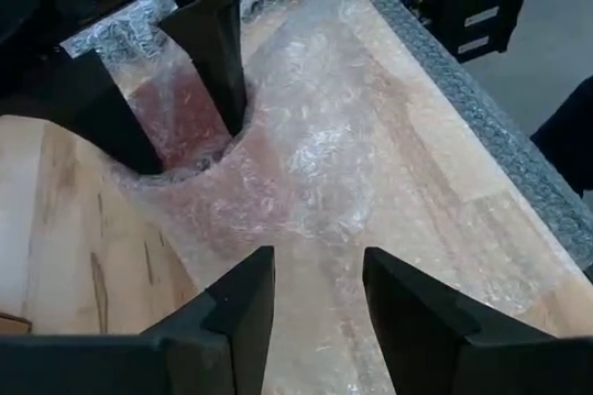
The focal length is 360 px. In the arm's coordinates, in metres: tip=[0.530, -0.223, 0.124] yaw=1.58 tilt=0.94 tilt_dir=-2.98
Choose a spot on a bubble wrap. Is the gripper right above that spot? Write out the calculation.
Bubble wrap: at (363, 164)
Spot straight below the gripper: (350, 351)
Gap right in the picture ≈ 0.023 m
Gap up in the picture ≈ 0.136 m
Picture right, in the arm's axes = (cos(yaw), sin(yaw)) = (cos(1.58), sin(1.58)) = (-0.009, 1.000)
Picture up, in the arm's axes = (-sin(yaw), cos(yaw)) = (-1.000, -0.009)
Move = gap right × picture right + gap up × picture up = 0.023 × (-0.009, 1.000) + 0.136 × (-1.000, -0.009) = (-0.136, 0.022) m
New position = tip + move = (0.530, -0.223) + (-0.136, 0.022) = (0.394, -0.201) m
Length of the move = √((-0.136)² + 0.022²) = 0.138 m
Lined up (within 0.02 m)? 0.138 ≥ 0.02, so no
